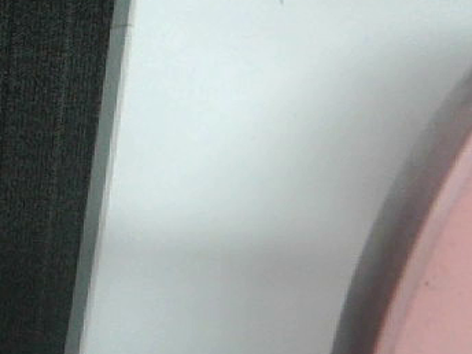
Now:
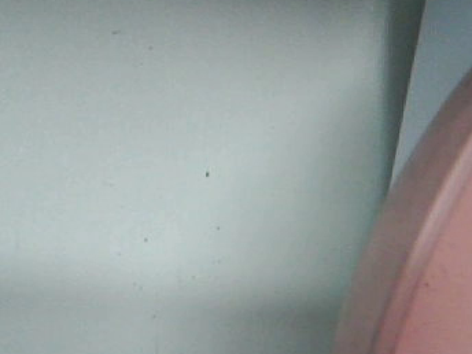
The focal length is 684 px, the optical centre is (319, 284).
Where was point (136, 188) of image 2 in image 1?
out of view
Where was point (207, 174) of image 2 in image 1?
out of view
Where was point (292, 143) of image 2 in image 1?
out of view
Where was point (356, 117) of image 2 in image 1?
out of view
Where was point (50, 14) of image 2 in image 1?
out of view
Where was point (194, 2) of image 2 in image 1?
out of view
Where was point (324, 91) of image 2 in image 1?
out of view
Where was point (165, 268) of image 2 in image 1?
out of view
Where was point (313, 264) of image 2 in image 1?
out of view
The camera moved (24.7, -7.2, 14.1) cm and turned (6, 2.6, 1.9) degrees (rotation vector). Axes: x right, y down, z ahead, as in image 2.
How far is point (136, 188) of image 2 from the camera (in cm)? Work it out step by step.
In image 1: out of view, so can't triangulate
Depth by eye ≈ 18.0 cm
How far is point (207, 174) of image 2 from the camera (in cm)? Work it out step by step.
In image 1: out of view, so can't triangulate
Depth by eye ≈ 19.1 cm
